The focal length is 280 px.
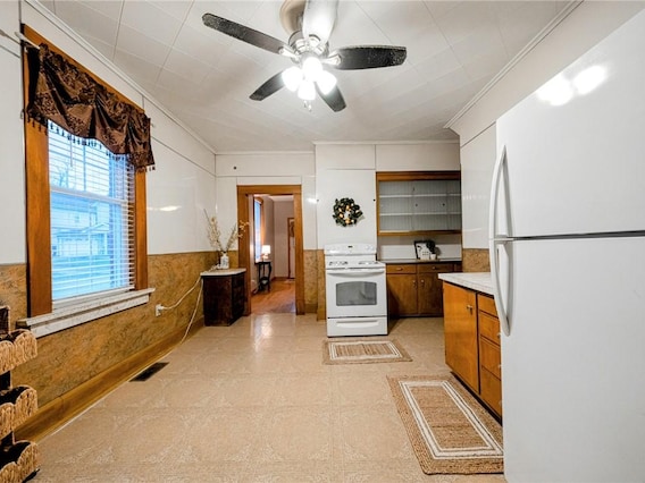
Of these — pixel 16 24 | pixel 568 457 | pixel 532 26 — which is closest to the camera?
pixel 568 457

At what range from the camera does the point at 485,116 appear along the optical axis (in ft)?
8.94

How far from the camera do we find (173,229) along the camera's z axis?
3.20 m

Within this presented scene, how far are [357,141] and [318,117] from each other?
1045 millimetres

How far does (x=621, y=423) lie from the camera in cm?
69

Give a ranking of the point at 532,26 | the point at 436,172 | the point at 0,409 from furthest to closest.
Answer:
the point at 436,172 → the point at 532,26 → the point at 0,409

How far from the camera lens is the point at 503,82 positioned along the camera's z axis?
2415mm

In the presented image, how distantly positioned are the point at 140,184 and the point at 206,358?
71.6 inches

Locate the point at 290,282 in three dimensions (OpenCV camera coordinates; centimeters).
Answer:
(-95, 122, 813)

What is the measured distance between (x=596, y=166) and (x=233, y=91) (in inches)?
110

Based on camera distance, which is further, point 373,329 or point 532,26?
point 373,329

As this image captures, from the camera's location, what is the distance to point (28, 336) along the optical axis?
135cm

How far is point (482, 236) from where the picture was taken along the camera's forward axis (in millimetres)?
2766

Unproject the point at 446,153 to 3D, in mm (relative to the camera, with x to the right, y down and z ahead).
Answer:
(1933, -1367, 4242)

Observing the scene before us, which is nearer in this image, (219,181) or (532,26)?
(532,26)

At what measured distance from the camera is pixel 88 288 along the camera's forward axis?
82.8 inches

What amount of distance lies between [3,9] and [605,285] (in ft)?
9.64

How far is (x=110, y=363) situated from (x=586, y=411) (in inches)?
114

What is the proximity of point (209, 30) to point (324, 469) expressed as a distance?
109 inches

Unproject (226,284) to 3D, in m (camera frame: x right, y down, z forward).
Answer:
(-1.38, 0.61, 3.97)

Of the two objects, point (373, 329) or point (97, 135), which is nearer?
point (97, 135)

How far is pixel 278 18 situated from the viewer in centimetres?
176

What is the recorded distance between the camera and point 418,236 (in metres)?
4.54
